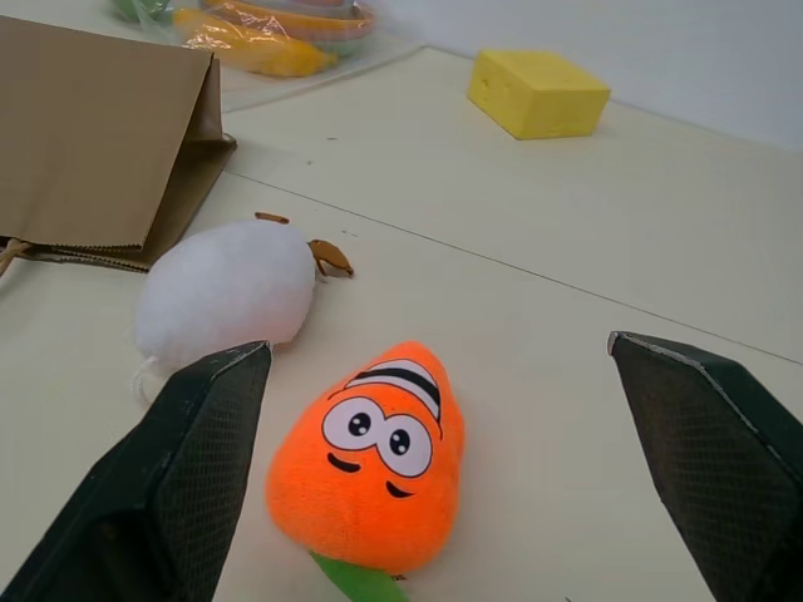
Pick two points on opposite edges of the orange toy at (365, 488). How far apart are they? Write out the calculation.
Real span ≈ 7.5 cm
Edge pixels: (314, 556), (448, 383)
Span in pixels = √((448 − 314)² + (556 − 383)²) = 219 px
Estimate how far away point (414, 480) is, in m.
0.150
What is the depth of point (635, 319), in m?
0.292
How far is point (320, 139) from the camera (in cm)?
38.7
